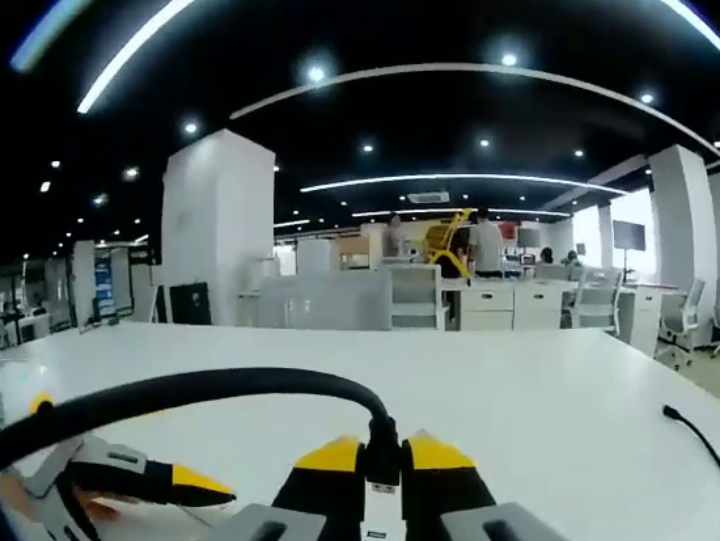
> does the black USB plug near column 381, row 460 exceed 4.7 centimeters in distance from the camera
Yes.
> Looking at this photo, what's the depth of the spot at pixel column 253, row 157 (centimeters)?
292.3 centimeters.
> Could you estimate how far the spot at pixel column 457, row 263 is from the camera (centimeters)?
204.5 centimeters.
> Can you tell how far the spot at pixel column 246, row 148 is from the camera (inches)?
109.7 inches.
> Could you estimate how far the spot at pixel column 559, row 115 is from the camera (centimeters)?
232.5 centimeters.
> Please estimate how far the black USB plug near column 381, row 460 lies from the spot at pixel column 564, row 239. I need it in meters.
6.476 meters.
